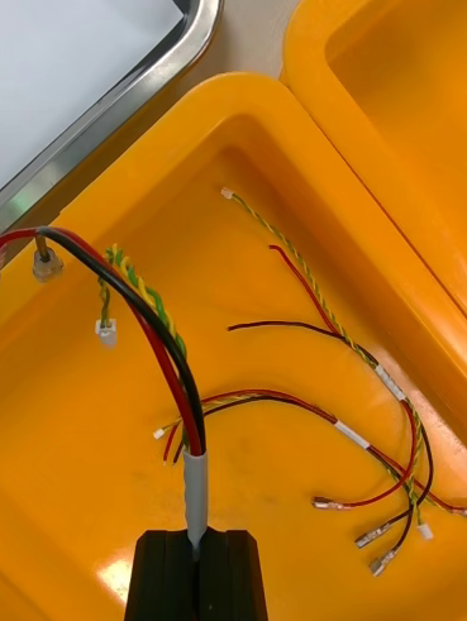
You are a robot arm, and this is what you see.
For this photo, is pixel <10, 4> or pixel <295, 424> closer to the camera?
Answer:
pixel <10, 4>
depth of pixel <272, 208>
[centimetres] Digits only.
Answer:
25.0
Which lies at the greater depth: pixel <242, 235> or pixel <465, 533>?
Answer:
pixel <465, 533>
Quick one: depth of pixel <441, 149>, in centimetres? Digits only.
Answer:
25.0
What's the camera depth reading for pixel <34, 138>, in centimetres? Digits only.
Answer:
23.7
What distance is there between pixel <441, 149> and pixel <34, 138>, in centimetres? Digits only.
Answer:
20.0
